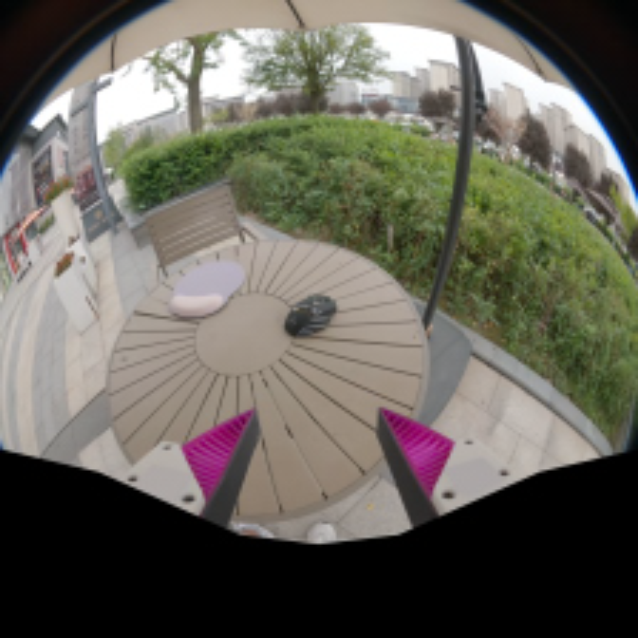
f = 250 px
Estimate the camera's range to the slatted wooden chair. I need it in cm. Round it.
112
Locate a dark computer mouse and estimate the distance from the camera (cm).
(x=309, y=314), 53 cm
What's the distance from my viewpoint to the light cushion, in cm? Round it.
67
